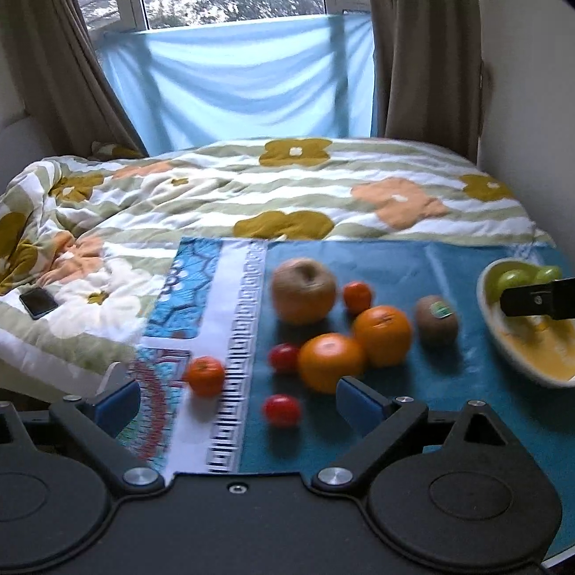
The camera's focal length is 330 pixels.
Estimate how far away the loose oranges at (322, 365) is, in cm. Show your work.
Real span ≈ 5.9 cm
Edge pixels: (302, 380), (357, 342)
Span in pixels = √((357 - 302)² + (380 - 342)²) = 67 px
Depth = focal length · real span / span in pixels = 330 · 5.9 / 67 = 29.1 cm
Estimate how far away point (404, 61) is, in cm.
97.4
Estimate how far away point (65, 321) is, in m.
0.68
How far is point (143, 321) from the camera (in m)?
0.65
